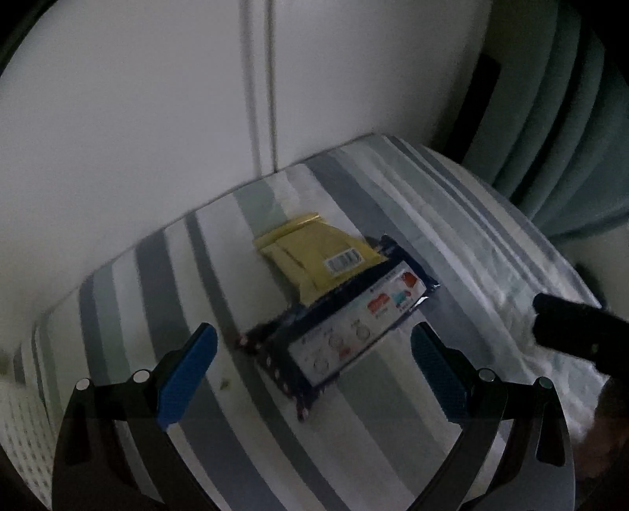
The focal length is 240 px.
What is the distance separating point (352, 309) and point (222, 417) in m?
0.093

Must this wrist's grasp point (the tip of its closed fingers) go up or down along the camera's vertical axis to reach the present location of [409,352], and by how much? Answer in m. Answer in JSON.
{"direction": "down", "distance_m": 0.020}

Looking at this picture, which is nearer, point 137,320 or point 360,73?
point 137,320

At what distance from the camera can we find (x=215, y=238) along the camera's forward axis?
0.160m

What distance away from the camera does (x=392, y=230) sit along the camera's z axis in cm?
17.3

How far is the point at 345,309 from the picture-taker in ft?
0.425

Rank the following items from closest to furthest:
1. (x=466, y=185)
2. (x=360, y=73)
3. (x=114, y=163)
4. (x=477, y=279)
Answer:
1. (x=114, y=163)
2. (x=477, y=279)
3. (x=360, y=73)
4. (x=466, y=185)

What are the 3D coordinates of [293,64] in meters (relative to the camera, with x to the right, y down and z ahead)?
(-0.014, -0.147, 0.141)

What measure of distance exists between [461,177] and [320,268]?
0.201m

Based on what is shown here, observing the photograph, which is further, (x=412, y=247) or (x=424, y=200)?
(x=424, y=200)

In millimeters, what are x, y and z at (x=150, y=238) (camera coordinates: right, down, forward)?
(-124, -15, 157)

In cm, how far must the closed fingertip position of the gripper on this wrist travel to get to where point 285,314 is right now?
1.5

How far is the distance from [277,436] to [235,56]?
0.741 feet

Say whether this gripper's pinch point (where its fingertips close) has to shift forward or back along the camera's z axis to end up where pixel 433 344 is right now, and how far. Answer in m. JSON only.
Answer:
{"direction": "back", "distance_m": 0.046}

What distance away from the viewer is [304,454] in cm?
9.3

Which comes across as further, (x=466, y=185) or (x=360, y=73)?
(x=466, y=185)

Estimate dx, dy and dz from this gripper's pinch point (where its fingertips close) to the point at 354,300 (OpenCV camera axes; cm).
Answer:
(2.4, -1.1, 0.1)

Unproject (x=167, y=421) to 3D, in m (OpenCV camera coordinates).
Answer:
(-0.045, 0.051, 0.052)

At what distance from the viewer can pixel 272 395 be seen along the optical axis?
0.110m

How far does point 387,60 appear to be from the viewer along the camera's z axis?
0.175 m

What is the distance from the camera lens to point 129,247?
0.152 m

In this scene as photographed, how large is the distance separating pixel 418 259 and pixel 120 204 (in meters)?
0.223

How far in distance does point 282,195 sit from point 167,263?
10.0 centimetres

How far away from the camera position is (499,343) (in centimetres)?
12.5

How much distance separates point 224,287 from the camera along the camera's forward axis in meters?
0.141

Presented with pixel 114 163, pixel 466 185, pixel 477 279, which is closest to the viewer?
pixel 114 163

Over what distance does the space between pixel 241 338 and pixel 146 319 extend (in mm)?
67
